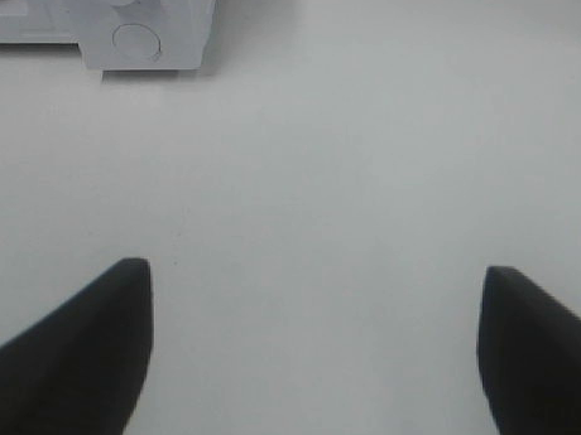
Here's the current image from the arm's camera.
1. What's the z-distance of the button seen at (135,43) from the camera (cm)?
Around 49.4 centimeters.
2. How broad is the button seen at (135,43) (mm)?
Around 36 millimeters.
